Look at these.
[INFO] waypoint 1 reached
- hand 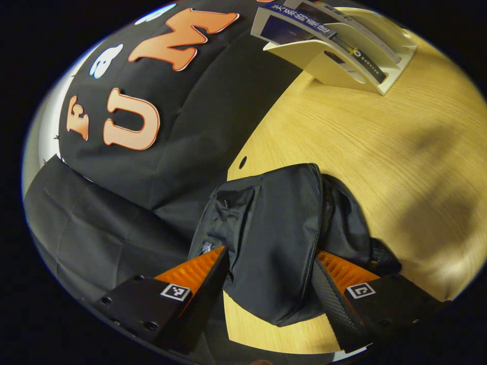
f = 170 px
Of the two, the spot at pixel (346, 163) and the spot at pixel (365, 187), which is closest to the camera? the spot at pixel (365, 187)
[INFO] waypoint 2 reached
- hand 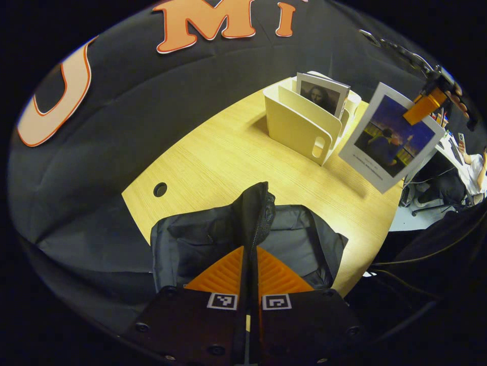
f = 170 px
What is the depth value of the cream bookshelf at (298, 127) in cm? 40.4 cm
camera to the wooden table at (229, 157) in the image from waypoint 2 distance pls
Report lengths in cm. 52.8 cm
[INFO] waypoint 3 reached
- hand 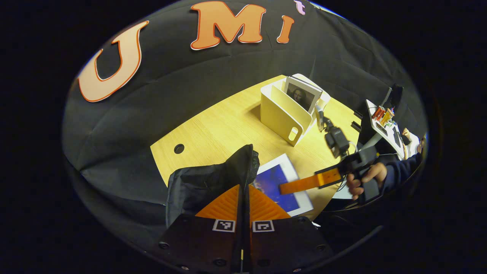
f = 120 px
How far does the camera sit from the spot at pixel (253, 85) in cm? 75.2 cm
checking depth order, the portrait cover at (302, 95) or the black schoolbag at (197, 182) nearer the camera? the black schoolbag
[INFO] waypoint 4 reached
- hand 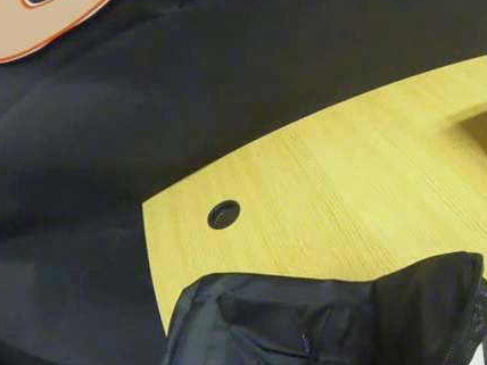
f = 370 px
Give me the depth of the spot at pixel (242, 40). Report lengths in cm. 52.0 cm
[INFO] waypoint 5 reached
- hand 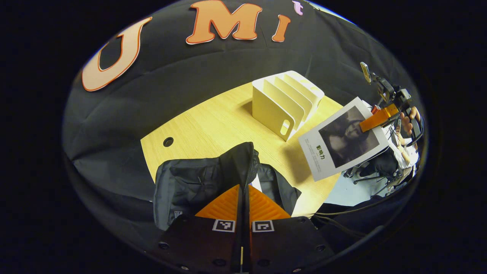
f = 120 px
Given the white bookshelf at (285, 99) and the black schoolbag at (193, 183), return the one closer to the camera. the black schoolbag
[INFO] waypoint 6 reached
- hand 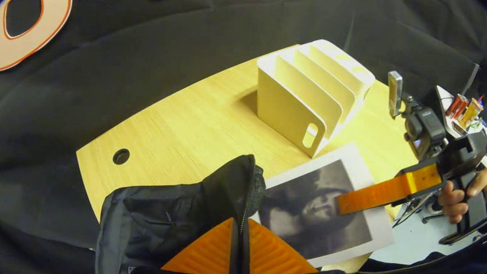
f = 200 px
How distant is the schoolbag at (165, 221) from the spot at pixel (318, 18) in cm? 99.6 cm
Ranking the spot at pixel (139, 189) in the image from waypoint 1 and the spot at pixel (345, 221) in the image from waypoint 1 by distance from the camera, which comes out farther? the spot at pixel (139, 189) in the image from waypoint 1
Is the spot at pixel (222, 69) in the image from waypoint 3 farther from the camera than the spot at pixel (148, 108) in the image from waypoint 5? yes
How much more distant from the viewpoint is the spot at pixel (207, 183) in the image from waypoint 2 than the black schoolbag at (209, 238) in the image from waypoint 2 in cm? 15.5 cm
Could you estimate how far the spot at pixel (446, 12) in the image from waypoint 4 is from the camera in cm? 53.1 cm
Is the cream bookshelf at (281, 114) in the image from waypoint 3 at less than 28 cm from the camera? no
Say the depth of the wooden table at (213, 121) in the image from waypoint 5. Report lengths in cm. 56.4 cm
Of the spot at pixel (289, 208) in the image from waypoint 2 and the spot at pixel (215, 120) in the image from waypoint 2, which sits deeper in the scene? the spot at pixel (215, 120) in the image from waypoint 2
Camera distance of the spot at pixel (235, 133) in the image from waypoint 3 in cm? 55.9 cm
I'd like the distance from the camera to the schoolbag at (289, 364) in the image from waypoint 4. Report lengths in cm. 31.6 cm
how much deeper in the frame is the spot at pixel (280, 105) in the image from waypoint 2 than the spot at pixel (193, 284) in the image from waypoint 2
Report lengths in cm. 29.8 cm
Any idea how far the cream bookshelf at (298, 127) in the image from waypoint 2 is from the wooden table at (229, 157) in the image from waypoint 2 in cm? 24.4 cm
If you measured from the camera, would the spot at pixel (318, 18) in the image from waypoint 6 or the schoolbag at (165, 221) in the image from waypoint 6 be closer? the schoolbag at (165, 221) in the image from waypoint 6
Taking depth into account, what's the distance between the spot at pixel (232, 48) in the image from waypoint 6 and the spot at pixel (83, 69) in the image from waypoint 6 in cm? 51.3 cm
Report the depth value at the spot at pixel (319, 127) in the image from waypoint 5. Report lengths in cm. 32.5 cm
